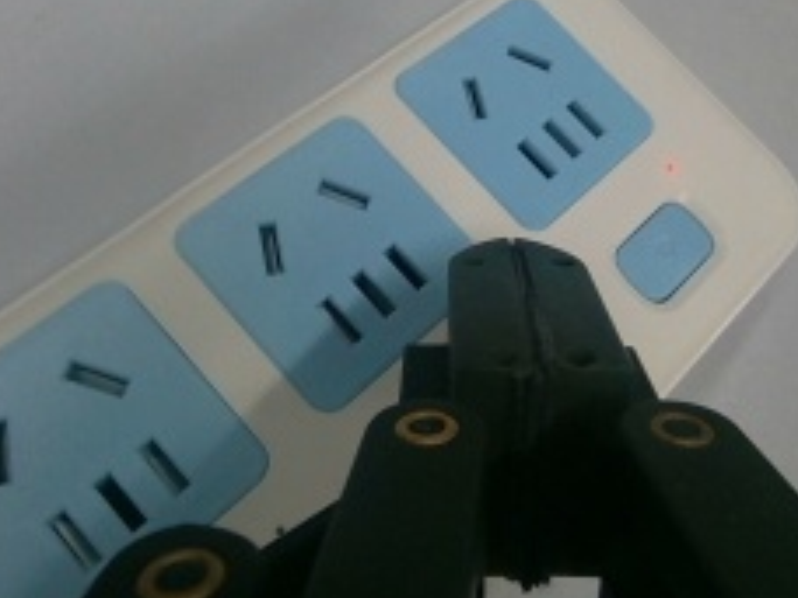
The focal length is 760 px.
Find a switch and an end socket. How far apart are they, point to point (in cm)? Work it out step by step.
Switch: pixel (666, 250), depth ≈ 12.5 cm
End socket: pixel (526, 110), depth ≈ 12.7 cm
Difference in the image plane ≈ 3.3 cm
Depth difference = 12.7 − 12.5 = 0.2 cm
Distance = √(difference in the image plane² + depth difference²) = √(3.3² + 0.2²) = 3.3 cm
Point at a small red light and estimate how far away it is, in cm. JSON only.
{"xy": [680, 197], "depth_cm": 12.9}
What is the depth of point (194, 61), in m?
0.150
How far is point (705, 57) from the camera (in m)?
0.180
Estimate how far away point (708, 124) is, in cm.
13.6
